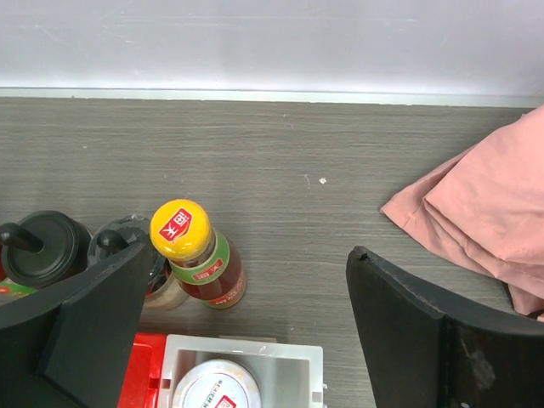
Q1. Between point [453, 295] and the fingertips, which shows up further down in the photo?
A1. In the photo, point [453, 295] appears further down.

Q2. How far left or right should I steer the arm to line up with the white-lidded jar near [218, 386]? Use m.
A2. 0.020 meters to the left, roughly.

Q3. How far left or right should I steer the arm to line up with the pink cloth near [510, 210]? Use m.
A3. 0.237 meters to the right, roughly.

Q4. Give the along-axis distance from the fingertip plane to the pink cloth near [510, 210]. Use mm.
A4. Something like 127 millimeters.

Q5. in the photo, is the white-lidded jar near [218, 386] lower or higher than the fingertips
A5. In the photo, the white-lidded jar near [218, 386] appears lower than the fingertips.

